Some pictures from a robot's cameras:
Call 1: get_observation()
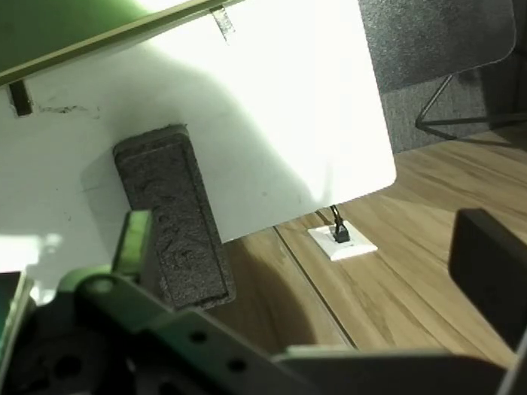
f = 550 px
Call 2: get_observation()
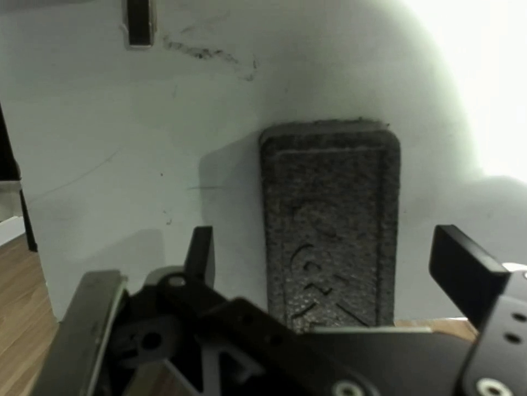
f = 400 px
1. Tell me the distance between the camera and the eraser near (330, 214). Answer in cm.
In this image, the depth of the eraser near (330, 214) is roughly 14.5 cm.
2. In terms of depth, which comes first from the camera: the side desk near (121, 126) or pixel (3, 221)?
In the comparison between the side desk near (121, 126) and pixel (3, 221), the closer to the camera is the side desk near (121, 126).
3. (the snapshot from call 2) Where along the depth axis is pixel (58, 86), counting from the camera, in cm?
Pixel (58, 86) lies at roughly 17.5 cm from the camera.
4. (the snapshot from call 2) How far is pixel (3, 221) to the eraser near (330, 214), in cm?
A straight line from pixel (3, 221) to the eraser near (330, 214) would be 131.5 cm long.
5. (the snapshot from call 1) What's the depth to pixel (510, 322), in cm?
The distance from the camera to pixel (510, 322) is 13.9 cm.
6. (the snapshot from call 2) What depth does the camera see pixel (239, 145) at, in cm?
The z-distance from the camera to pixel (239, 145) is 17.6 cm.
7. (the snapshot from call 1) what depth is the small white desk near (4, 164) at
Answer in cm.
Along the camera's viewing axis, the small white desk near (4, 164) is 35.4 cm out.
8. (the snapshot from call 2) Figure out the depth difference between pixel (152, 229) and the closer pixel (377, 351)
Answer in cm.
From the viewpoint, pixel (152, 229) is farther than pixel (377, 351) by approximately 9.9 cm.
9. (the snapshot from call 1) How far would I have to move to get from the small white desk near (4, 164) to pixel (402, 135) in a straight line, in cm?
Measured in 3D, the distance from the small white desk near (4, 164) to pixel (402, 135) is 129.8 cm.
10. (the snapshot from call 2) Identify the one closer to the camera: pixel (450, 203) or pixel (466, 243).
Pixel (450, 203) and pixel (466, 243) differ in depth, and the closer of them is pixel (466, 243).
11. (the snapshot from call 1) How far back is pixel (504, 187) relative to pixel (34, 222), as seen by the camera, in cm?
The camera's distance to pixel (504, 187) is greater than its distance to pixel (34, 222) by 81.2 cm.
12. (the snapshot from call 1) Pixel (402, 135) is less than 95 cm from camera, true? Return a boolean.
false
